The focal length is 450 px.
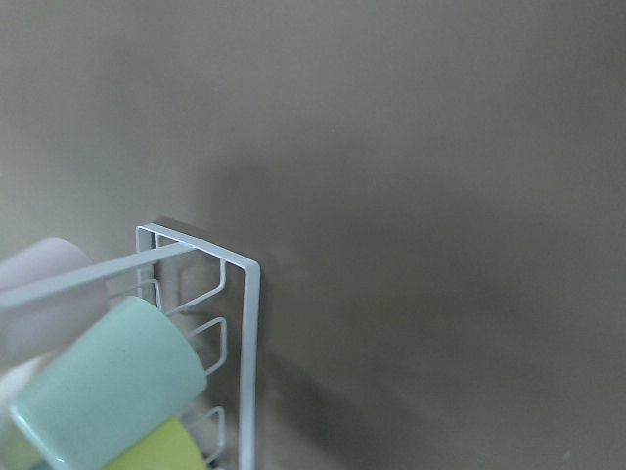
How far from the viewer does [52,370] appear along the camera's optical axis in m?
0.242

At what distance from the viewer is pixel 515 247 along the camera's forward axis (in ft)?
0.758

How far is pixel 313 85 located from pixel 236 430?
0.291 metres

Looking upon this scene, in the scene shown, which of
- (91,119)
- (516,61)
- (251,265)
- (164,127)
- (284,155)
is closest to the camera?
(516,61)

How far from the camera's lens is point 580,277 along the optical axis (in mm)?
217

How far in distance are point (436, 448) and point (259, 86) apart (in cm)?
25.9

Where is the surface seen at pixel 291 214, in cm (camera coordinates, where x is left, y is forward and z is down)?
(1.5, 31.1, -1.6)

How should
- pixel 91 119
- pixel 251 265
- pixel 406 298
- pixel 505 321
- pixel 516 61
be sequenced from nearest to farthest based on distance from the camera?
1. pixel 516 61
2. pixel 505 321
3. pixel 406 298
4. pixel 251 265
5. pixel 91 119

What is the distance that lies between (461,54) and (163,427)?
0.888 feet

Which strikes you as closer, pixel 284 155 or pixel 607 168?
pixel 607 168

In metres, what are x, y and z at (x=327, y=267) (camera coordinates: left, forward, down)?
(-0.009, 0.302, 0.020)

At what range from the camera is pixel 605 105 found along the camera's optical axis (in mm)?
198

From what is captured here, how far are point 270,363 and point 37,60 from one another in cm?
38.7

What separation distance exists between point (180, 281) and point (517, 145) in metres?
0.291

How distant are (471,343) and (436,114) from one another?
0.418 ft

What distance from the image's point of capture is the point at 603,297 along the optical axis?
213mm

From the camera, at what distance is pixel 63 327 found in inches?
12.29

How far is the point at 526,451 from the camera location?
25.0cm

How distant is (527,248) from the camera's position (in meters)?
0.228

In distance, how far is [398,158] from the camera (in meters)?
0.258

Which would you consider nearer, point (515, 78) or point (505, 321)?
point (515, 78)

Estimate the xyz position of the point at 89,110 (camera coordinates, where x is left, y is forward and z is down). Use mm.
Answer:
(209, 423, -119)
